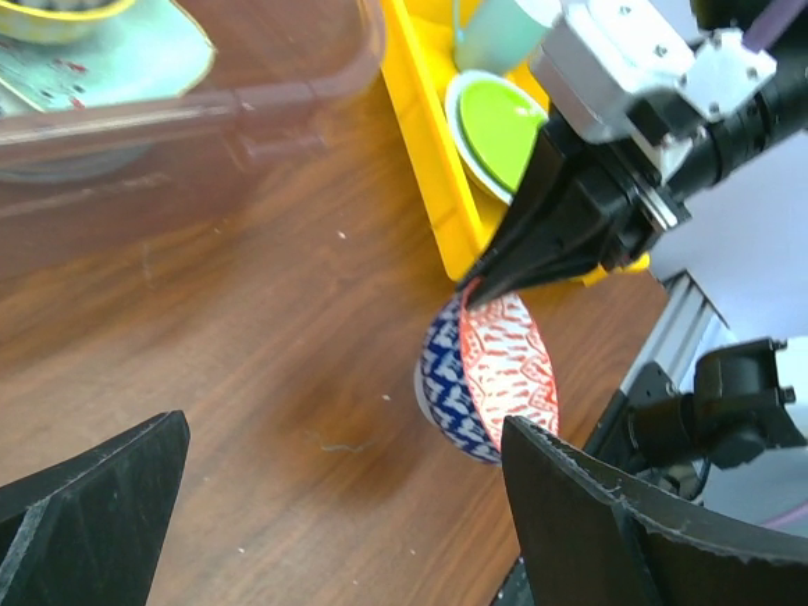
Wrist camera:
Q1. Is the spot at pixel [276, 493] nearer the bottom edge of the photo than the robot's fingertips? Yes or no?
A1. Yes.

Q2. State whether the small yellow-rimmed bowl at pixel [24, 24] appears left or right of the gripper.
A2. That's left.

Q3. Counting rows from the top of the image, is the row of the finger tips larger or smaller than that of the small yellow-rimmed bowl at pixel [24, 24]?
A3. The row number is larger for the finger tips.

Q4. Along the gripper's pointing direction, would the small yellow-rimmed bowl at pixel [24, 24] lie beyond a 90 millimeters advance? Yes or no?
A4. Yes

